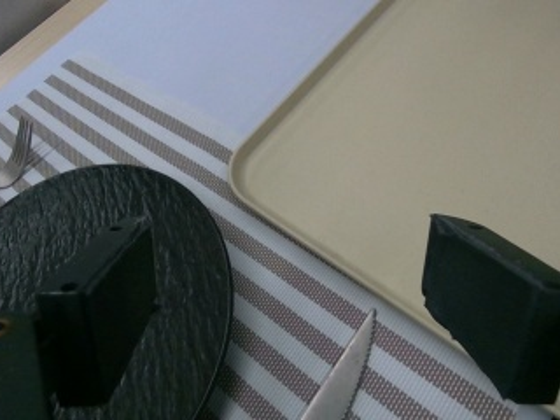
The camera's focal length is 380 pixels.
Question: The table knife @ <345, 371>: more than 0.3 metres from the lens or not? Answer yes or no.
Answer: No

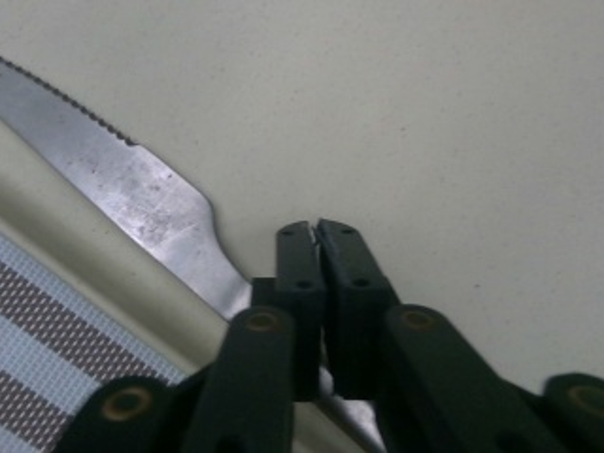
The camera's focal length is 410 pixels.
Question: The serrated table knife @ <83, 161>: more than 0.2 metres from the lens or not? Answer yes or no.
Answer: No

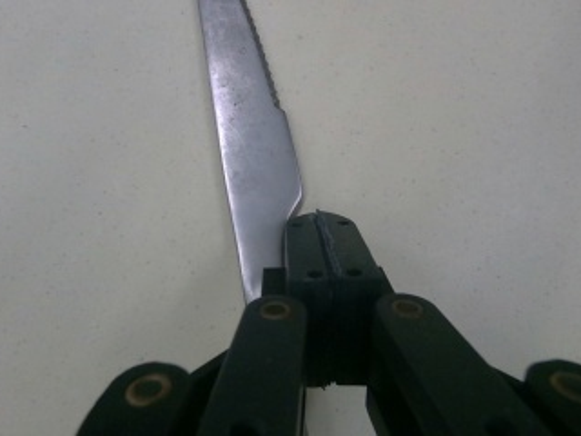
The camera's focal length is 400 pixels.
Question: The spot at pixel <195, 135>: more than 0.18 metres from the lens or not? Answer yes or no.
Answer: No

